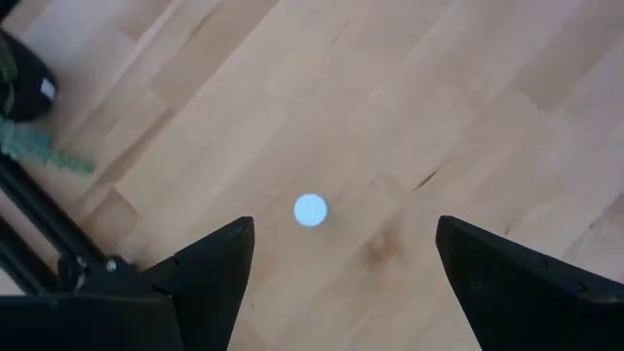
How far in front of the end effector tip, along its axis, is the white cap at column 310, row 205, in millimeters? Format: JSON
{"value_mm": 138}

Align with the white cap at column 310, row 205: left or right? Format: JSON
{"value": "left"}

